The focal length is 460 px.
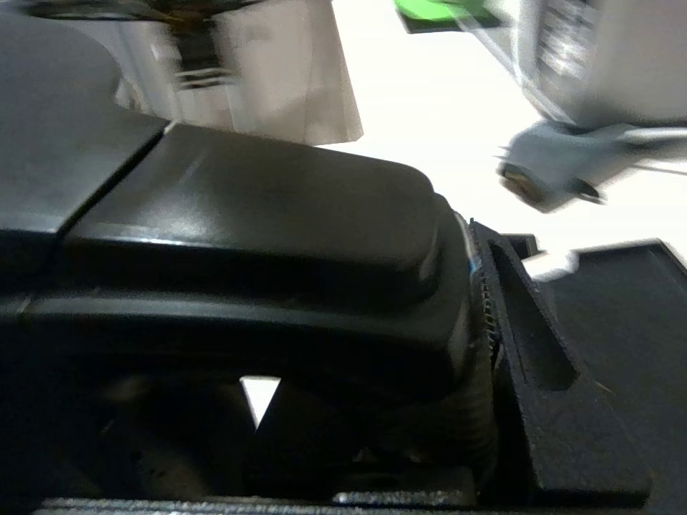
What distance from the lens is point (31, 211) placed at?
0.056 m

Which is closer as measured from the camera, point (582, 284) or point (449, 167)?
point (582, 284)

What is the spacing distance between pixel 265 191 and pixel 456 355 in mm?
35

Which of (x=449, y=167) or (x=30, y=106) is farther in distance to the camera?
(x=449, y=167)

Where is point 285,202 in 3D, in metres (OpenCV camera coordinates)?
(-0.008, -0.008, 0.066)

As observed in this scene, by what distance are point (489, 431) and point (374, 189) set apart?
41 mm

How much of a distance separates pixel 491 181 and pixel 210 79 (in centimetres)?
103.8

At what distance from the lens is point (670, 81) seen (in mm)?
500

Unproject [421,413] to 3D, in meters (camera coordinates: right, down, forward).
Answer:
(0.011, 0.022, 0.064)

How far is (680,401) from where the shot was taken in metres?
0.309

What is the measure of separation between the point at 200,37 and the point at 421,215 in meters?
1.345

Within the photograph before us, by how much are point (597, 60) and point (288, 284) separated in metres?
0.548

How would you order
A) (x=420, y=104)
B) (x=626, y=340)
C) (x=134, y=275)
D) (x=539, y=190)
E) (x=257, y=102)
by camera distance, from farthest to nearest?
(x=257, y=102) → (x=420, y=104) → (x=539, y=190) → (x=626, y=340) → (x=134, y=275)

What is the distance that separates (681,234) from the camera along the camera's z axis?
436 millimetres

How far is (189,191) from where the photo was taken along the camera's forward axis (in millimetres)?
65

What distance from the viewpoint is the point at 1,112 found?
0.068 m

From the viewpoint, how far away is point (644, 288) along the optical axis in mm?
381

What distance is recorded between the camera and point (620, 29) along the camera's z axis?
1.493 ft

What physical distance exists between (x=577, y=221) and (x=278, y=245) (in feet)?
1.548

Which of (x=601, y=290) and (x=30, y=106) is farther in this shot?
(x=601, y=290)

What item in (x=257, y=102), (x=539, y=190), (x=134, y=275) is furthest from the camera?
(x=257, y=102)

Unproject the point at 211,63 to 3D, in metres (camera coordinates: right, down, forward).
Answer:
(-0.351, -0.521, 1.277)

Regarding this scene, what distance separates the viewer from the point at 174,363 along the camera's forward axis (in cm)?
6.0
